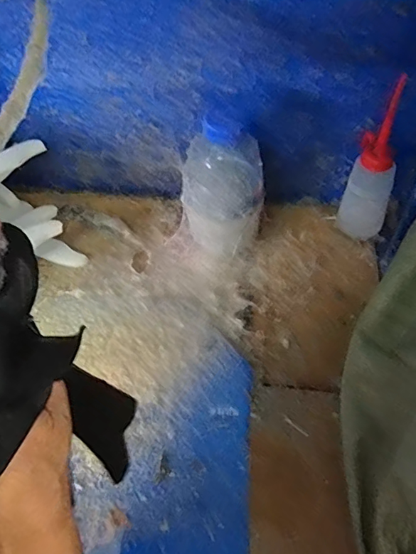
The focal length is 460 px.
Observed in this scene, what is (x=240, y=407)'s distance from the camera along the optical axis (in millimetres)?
439

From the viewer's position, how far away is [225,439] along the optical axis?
42.5 cm

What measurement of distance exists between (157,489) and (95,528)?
5.9 cm

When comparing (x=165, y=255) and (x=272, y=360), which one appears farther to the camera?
(x=165, y=255)

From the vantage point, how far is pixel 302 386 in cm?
45.2

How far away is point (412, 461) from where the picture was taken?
0.313 m

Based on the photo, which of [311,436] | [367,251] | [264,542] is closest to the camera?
[264,542]

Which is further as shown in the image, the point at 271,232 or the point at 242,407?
the point at 271,232

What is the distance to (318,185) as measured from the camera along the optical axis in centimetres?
56.6

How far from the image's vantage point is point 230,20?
411 millimetres

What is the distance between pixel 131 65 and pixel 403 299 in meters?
0.350

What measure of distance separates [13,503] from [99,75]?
0.412m

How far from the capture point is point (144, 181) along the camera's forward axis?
0.606 m

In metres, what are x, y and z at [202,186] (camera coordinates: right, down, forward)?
(-0.006, -0.093, 0.468)

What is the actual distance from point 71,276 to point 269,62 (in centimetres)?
32.2

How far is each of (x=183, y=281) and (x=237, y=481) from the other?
22.1 cm

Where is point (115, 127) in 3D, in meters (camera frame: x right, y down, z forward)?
(-0.109, -0.177, 0.537)

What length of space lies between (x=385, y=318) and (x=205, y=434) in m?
0.192

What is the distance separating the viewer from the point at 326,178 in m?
0.555

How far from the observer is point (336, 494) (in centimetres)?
39.3

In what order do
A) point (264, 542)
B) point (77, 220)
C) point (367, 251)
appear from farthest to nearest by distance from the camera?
point (77, 220) > point (367, 251) > point (264, 542)

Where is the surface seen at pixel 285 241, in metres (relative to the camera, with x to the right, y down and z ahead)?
(0.094, -0.043, 0.555)

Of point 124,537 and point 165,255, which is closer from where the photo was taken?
point 124,537
